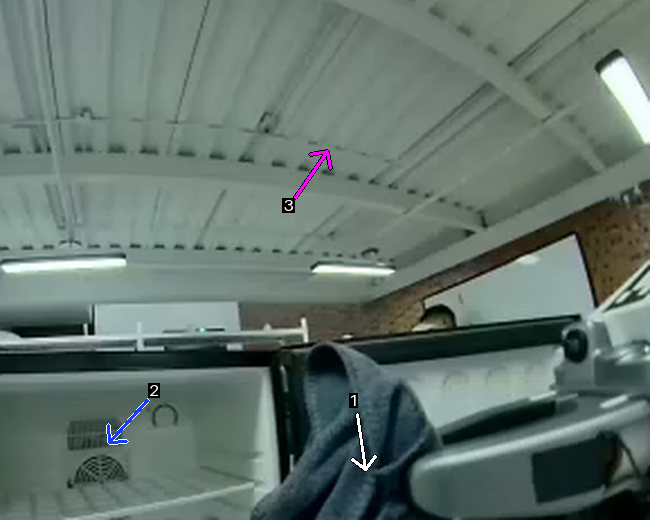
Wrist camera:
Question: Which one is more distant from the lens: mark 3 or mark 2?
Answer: mark 3

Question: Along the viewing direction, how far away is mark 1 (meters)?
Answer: ~0.13 metres

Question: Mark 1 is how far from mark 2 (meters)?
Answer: ~0.47 metres

